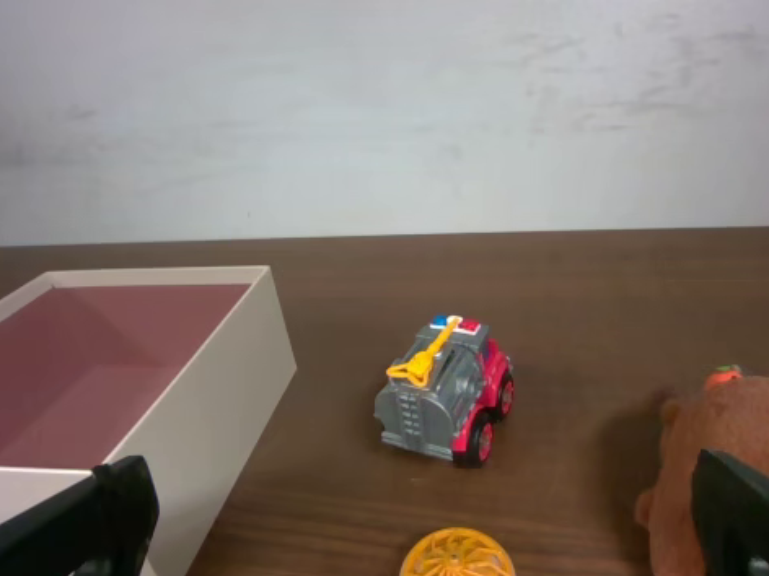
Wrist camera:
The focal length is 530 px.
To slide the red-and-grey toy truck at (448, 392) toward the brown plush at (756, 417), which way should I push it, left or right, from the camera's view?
Right
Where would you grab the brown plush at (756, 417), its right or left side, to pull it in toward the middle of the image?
Left
